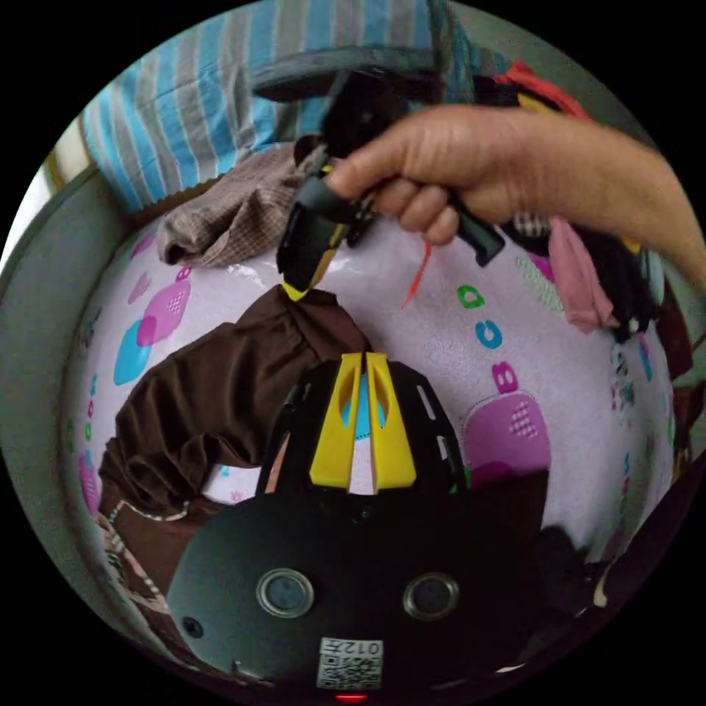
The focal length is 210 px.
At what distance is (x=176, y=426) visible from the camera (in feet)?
0.625

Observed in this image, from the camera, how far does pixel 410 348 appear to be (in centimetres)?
23.7

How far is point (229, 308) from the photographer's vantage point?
265mm

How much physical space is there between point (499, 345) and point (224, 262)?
1.459 feet

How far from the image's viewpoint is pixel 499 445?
192mm

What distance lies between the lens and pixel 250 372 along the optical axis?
0.221m

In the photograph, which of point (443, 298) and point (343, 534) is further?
point (443, 298)

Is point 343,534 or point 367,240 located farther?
point 367,240

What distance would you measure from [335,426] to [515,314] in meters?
0.325

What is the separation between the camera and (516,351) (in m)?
0.235

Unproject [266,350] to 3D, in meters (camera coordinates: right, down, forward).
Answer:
(-0.106, -0.010, 0.231)

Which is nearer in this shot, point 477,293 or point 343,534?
point 343,534

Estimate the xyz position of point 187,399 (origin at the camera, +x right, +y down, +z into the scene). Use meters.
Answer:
(-0.211, 0.051, 0.204)

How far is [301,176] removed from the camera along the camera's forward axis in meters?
0.268

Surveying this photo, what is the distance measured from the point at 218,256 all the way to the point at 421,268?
32.8cm

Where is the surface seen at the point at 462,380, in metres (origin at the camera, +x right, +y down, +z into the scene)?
(0.124, 0.025, 0.222)

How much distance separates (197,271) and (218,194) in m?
0.230

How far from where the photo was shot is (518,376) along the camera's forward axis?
0.222 meters

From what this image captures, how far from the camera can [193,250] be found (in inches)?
10.32

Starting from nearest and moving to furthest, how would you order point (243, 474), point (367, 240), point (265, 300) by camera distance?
point (243, 474) → point (265, 300) → point (367, 240)

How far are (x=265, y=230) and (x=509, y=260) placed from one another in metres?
0.445

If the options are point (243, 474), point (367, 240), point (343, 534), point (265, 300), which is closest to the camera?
point (343, 534)

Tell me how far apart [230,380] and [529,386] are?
37.7 centimetres
